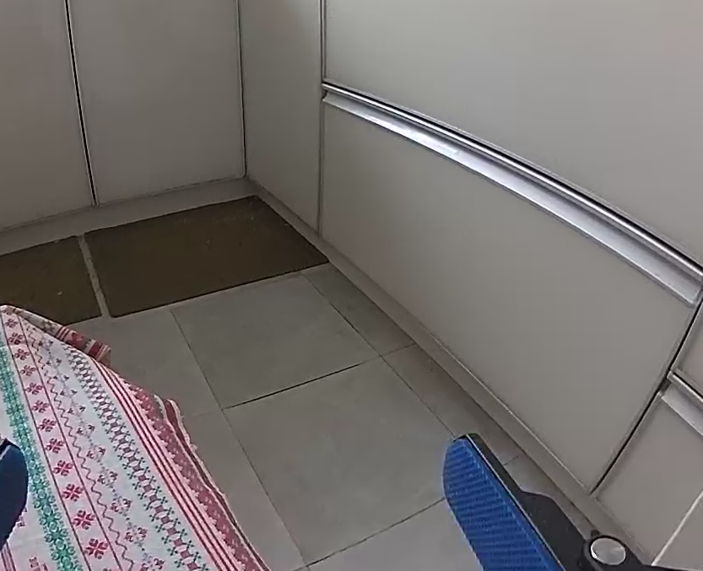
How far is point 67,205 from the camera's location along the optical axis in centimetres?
109.4

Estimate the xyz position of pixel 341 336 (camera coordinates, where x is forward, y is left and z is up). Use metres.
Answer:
(0.941, 0.018, -0.091)

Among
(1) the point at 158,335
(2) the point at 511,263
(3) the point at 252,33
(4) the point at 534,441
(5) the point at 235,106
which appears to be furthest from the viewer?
(5) the point at 235,106

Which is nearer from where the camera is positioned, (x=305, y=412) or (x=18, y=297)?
(x=305, y=412)

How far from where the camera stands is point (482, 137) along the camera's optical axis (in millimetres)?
621

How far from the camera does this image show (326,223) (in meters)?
1.03

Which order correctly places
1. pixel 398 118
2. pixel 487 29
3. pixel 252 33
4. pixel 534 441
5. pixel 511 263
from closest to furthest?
pixel 487 29 < pixel 511 263 < pixel 534 441 < pixel 398 118 < pixel 252 33

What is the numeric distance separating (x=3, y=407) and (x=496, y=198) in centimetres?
59.7

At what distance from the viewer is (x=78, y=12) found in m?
0.88

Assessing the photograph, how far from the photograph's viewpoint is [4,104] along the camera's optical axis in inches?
34.93

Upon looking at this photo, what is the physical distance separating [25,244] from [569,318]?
1166 mm

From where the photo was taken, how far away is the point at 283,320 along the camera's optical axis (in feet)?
3.16

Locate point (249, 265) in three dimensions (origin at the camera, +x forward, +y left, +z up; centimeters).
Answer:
(111.9, 22.1, 4.4)

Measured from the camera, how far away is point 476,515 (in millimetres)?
100

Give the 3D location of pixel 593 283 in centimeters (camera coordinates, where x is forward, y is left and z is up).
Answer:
(53.2, -27.0, 0.3)

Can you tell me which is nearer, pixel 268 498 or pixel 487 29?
pixel 487 29

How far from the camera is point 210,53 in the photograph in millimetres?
1101

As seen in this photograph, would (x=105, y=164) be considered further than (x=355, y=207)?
Yes

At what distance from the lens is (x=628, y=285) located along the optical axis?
0.49m

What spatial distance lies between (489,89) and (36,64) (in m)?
0.91

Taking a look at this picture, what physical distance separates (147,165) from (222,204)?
0.23 meters

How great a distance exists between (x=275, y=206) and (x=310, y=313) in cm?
40.6

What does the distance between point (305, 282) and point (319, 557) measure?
0.61 m
